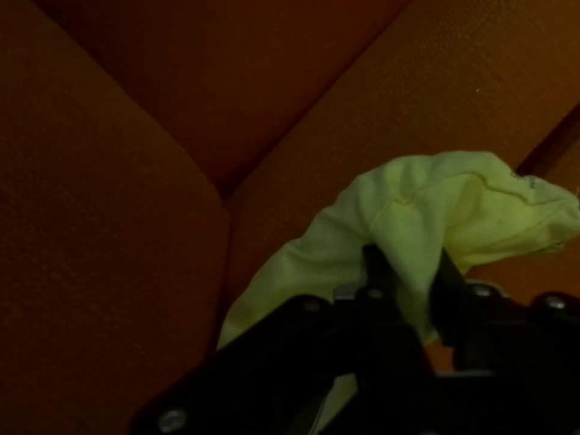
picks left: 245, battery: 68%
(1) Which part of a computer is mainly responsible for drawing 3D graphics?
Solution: The graphics processing unit, or GPU, mainly handles 3D graphics.
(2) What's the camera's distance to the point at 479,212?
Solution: ~16 centimetres
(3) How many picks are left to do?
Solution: There are 245 picks left.
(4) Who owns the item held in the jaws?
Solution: I can't tell from the photo who owns it.
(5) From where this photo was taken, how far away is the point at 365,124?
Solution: ~24 centimetres
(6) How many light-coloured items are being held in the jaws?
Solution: One light-coloured item is being held.
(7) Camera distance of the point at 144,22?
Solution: ~37 centimetres
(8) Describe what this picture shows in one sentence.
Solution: A dark gripper is holding a crumpled pale yellow piece of fabric in front of orange-brown surfaces that look like a cushioned seat.
